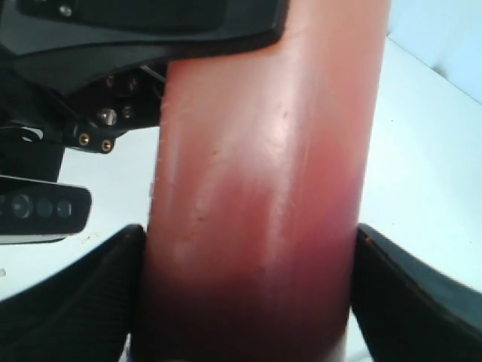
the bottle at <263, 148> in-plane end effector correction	right: 0.4cm, up: 4.6cm
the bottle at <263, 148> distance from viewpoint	9.1cm
